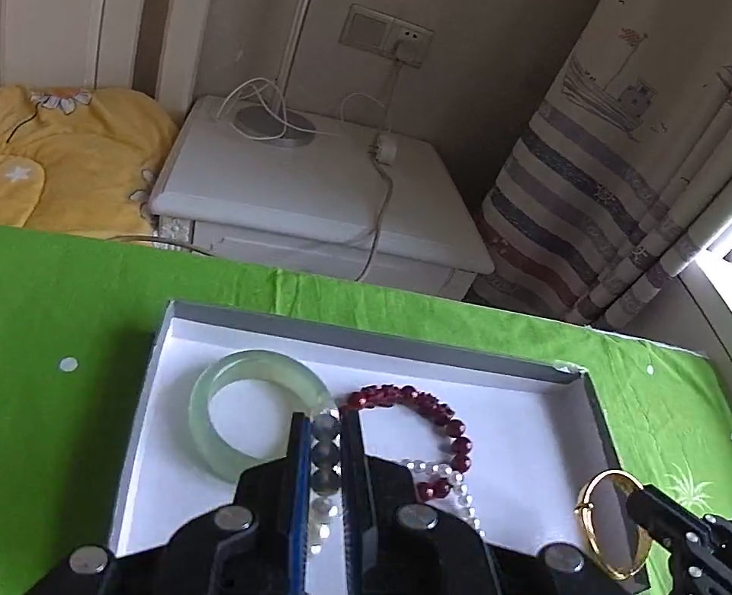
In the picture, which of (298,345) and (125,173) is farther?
(125,173)

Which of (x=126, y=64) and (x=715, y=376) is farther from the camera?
(x=126, y=64)

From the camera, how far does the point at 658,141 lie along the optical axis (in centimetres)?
64.2

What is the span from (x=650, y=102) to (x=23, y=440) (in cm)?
87.4

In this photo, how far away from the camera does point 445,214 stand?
0.793m

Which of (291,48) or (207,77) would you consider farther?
(207,77)

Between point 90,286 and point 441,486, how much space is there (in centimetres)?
24.8

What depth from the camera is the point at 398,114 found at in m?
0.958

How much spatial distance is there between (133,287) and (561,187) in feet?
2.243

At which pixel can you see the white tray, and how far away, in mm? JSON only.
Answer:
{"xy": [527, 413], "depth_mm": 316}

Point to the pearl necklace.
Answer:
(325,474)

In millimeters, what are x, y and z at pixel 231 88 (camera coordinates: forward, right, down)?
(860, -265, -428)

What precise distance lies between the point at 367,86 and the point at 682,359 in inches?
30.24

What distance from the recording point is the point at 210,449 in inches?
8.16

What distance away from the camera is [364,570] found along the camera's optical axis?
6.9 centimetres

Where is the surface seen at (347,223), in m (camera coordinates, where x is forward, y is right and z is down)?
(0.675, -0.026, -0.107)

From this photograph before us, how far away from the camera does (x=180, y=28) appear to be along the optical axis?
71.1 centimetres

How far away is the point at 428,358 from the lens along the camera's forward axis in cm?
29.8

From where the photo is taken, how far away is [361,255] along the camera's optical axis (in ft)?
2.246
